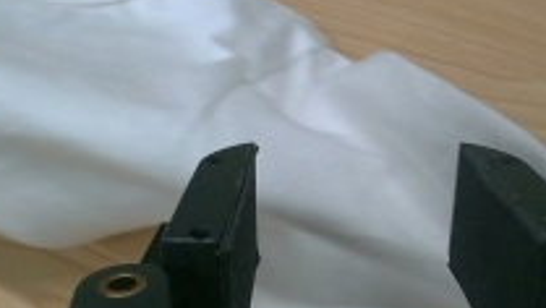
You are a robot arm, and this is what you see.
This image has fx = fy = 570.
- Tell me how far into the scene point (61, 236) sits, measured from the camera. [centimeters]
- 16.0 cm.
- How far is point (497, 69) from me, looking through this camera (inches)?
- 7.4 in.
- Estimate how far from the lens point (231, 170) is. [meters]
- 0.090 m.
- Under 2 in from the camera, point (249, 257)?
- Nope.
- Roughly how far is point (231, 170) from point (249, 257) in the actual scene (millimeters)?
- 14 mm.
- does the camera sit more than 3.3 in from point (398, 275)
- Yep.
